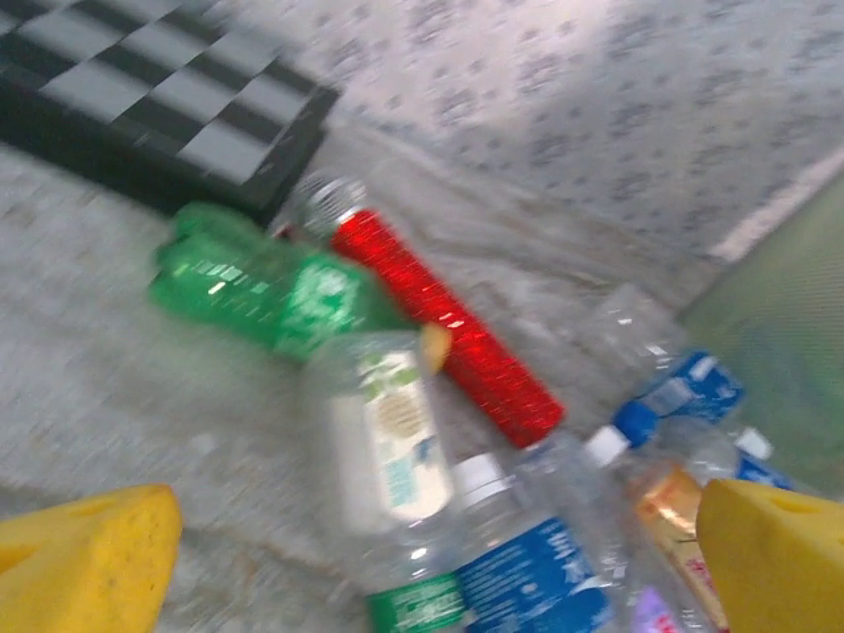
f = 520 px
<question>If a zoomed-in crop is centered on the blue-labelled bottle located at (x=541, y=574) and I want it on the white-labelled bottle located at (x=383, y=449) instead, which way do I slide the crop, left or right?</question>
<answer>Left.</answer>
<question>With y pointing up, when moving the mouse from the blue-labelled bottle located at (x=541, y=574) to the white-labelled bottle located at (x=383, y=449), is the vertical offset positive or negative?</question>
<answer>Positive.</answer>
